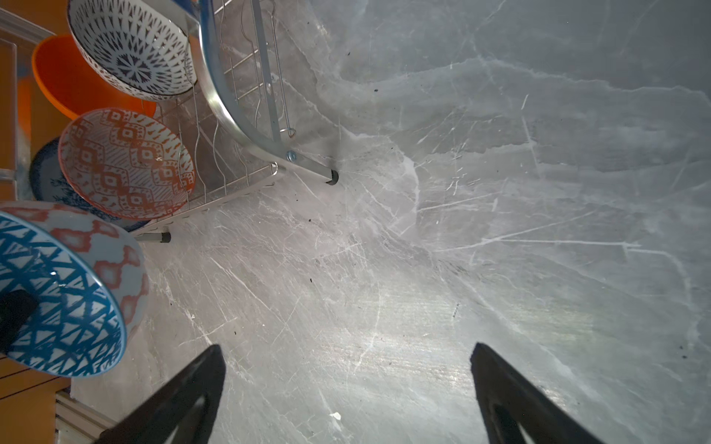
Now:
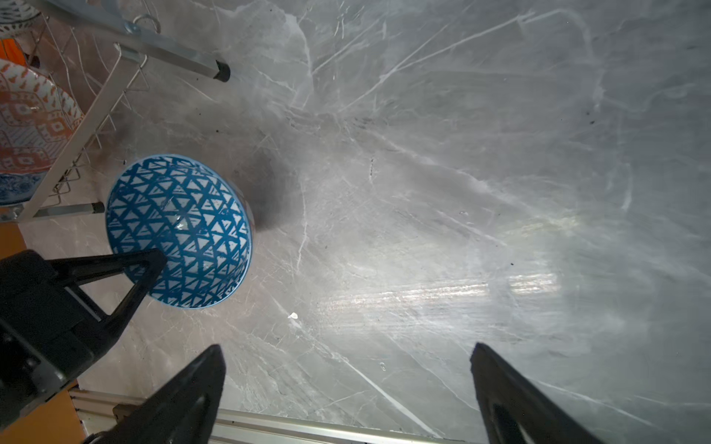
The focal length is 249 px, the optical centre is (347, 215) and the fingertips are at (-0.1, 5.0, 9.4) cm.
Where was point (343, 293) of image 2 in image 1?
[397, 415]
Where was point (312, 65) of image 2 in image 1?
[419, 204]
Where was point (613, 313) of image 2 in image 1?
out of view
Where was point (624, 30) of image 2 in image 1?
out of view
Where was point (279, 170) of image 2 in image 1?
[361, 277]
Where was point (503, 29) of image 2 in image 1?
[607, 247]
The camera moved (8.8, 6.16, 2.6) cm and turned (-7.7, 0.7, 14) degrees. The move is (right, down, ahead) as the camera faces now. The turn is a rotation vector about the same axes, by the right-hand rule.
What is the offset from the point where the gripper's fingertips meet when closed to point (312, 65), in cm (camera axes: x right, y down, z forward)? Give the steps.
In image 1: (419, 204)
Lens distortion: small
With the camera's turn undone = (419, 204) rotated by (7.7, -0.7, -14) degrees = (408, 153)
Disparity in x = 408 − 312 = 96 px
Pixels from centre = 408 − 347 = 61 px
Depth = (focal length × move right − pixels from centre × move ahead) ÷ disparity = (249 × 8.8 − 61 × 2.6) ÷ 96 = (2191.2 − 158.6) ÷ 96 = 2032.6 ÷ 96 = 21.2 cm
Right of the camera ≈ -3.0 cm
Down from the camera ≈ -12.0 cm
From the fingertips = (right, down, depth) − fingertips = (-3.0, -12.0, 21.2) − (-0.1, 5.0, 9.4) = (-2.9, -17.0, 11.8) cm
Between the fingers? no
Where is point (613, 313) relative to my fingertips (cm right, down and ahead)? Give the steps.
In image 1: out of view, so can't triangulate
Depth by eye ≈ 16.3 cm
Right of the camera ≈ 17.4 cm
Down from the camera ≈ 6.0 cm
From the fingertips = (right, down, depth) − fingertips = (17.4, 6.0, 16.3) − (-0.1, 5.0, 9.4) = (17.5, 1.0, 6.9) cm
Between the fingers? no
